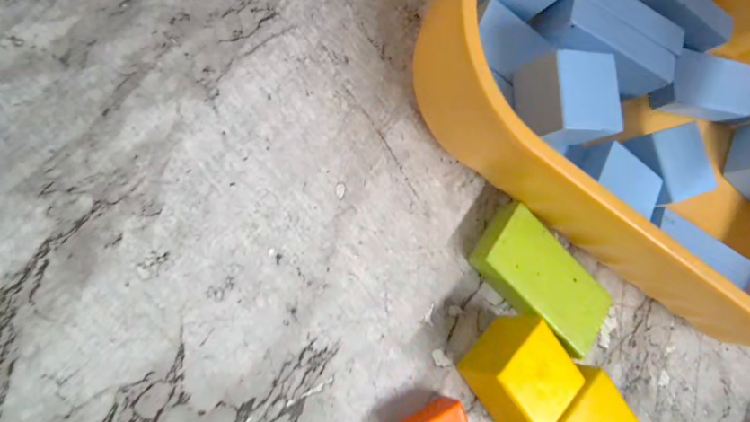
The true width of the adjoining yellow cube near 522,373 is 0.035 metres.
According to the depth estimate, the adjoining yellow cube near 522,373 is 0.216 metres from the camera.
